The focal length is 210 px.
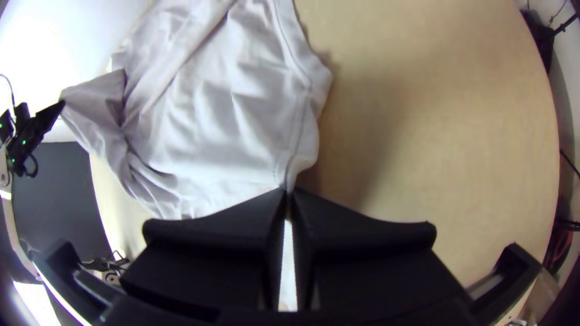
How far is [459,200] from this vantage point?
0.131 meters

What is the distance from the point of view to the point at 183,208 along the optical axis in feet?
0.715

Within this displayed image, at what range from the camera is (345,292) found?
0.099ft

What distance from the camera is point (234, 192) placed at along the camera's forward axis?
185mm

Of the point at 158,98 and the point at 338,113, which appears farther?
the point at 158,98

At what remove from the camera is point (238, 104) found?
18.1 cm

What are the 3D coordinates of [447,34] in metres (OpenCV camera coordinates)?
(0.147, -0.096, 0.131)

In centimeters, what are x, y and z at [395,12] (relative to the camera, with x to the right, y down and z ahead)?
(10.1, -11.9, 15.1)

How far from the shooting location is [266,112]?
17.4 centimetres

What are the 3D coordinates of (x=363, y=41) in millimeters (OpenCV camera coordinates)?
(67, -87, 166)

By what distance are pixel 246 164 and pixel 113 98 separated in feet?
0.973

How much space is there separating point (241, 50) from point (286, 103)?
76mm

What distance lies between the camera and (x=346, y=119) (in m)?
0.174

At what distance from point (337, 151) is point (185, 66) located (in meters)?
0.194

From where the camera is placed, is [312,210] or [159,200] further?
[159,200]

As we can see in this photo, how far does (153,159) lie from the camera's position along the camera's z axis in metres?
0.237

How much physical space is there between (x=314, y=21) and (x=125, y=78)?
32.8 cm

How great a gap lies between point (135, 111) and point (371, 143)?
32.3 cm

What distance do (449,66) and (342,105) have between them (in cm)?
10.8

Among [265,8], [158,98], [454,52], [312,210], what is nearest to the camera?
[312,210]

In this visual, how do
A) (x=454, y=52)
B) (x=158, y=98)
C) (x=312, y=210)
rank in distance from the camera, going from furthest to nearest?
1. (x=158, y=98)
2. (x=454, y=52)
3. (x=312, y=210)

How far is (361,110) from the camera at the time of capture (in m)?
0.168

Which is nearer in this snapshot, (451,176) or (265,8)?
(451,176)
